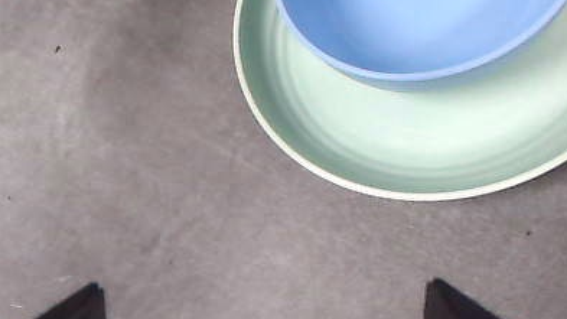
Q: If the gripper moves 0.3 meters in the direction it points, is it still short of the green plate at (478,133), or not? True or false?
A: false
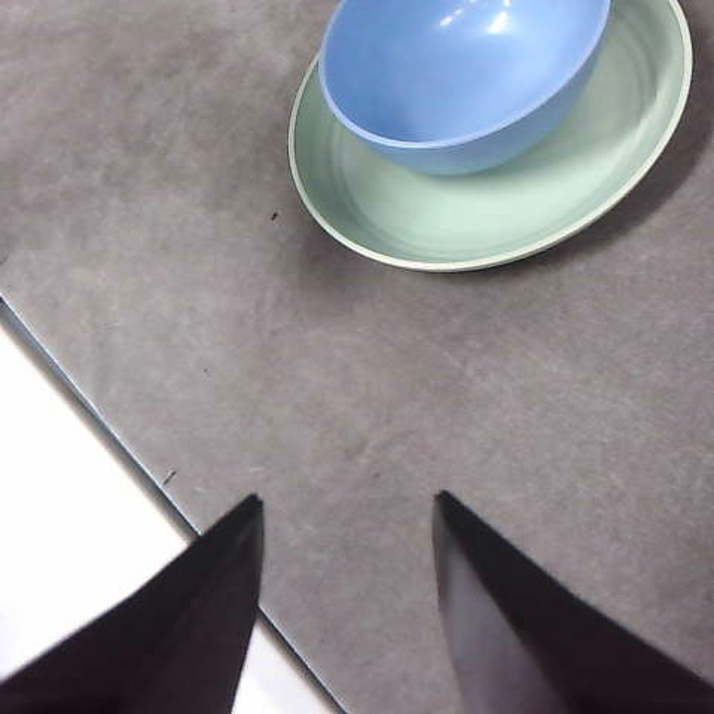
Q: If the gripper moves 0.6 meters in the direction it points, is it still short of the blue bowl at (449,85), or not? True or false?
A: false
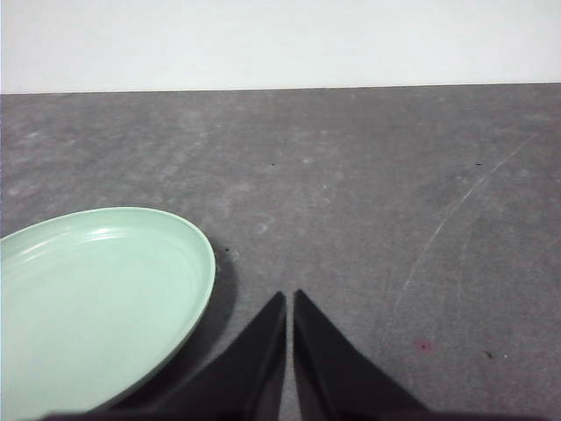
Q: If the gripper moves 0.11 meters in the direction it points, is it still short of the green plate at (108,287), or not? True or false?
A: true
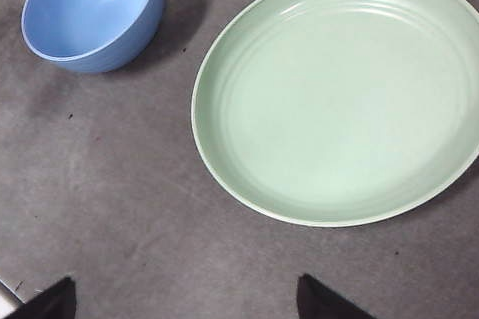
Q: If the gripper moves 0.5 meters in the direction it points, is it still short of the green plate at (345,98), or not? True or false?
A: false
